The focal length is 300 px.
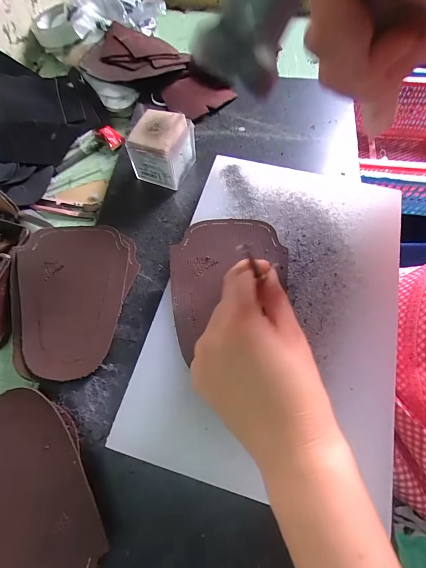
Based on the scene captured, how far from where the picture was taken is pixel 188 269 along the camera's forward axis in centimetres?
27.1

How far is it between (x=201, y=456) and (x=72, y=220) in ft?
0.986

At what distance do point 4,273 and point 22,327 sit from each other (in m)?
0.058

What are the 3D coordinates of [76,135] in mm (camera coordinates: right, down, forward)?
(-188, -205, 412)

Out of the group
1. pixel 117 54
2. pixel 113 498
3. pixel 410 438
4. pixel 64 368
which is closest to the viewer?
pixel 113 498

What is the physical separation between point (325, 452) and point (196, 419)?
10.0 centimetres

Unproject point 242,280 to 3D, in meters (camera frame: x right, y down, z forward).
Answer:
(0.018, -0.002, 0.187)

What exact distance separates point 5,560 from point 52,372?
12.1 cm

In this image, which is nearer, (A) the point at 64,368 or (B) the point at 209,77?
(A) the point at 64,368

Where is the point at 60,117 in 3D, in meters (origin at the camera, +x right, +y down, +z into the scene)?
(-0.213, -0.234, 0.417)

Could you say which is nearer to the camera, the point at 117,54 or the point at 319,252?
the point at 319,252

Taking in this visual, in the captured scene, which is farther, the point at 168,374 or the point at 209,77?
the point at 209,77

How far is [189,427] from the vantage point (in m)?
0.219

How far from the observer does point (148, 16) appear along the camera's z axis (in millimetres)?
479

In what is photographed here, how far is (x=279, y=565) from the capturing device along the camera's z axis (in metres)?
0.208

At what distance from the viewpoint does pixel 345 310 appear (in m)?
0.254

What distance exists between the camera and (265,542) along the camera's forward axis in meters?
0.214

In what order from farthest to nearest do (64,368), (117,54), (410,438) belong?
(117,54)
(410,438)
(64,368)

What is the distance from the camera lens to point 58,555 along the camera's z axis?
0.197 m

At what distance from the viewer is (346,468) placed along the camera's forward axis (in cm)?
15.0

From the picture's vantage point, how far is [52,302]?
11.38 inches

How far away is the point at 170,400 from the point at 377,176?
556 millimetres

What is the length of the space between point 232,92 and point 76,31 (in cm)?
26.1
